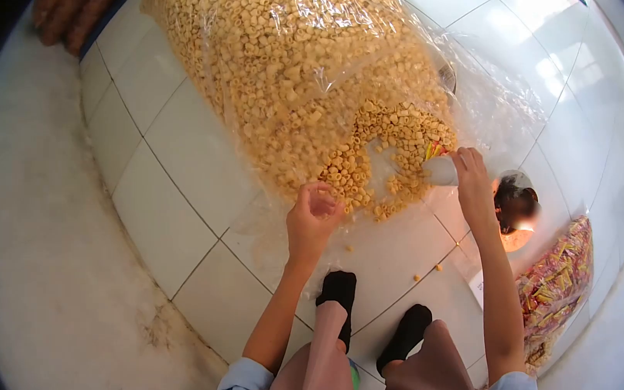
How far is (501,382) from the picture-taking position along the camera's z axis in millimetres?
139

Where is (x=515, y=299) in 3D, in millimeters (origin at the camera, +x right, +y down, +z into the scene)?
(266, 130, 200)

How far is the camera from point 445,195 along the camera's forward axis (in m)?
0.425

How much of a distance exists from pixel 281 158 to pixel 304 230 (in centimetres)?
14.9

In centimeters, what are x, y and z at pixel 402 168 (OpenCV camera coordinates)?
(18.7, -5.7, 47.0)

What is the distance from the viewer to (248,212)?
42.1 centimetres

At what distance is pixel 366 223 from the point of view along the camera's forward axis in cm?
46.1

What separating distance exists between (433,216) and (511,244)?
0.793 feet

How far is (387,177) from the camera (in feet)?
1.578

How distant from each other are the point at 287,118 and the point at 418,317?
0.514 m

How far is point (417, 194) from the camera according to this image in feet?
1.461

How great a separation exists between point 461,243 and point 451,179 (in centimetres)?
16.4

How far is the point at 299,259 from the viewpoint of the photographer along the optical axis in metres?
0.332

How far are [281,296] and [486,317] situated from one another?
0.314 metres

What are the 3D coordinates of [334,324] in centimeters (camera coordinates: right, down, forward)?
(2.7, 16.3, 26.7)

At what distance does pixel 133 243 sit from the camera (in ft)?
1.829

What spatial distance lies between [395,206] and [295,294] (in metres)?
0.259

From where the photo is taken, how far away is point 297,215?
1.093 feet
